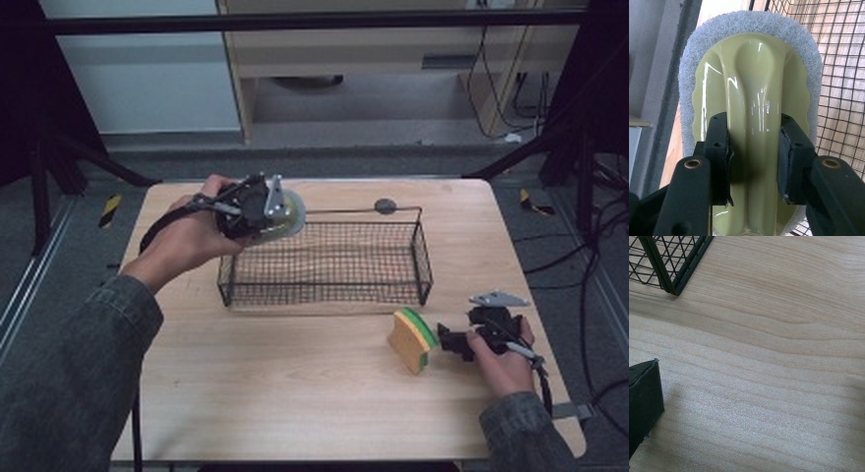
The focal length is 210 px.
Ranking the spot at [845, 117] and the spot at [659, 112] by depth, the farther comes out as the spot at [659, 112].
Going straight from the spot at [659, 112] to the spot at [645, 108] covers 18 cm.
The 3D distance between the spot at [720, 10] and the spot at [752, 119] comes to 35 cm.
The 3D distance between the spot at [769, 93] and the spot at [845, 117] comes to 21 cm.
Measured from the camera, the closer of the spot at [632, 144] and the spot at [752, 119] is the spot at [752, 119].
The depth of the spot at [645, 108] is 143 cm.
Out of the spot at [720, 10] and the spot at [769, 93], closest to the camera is the spot at [769, 93].
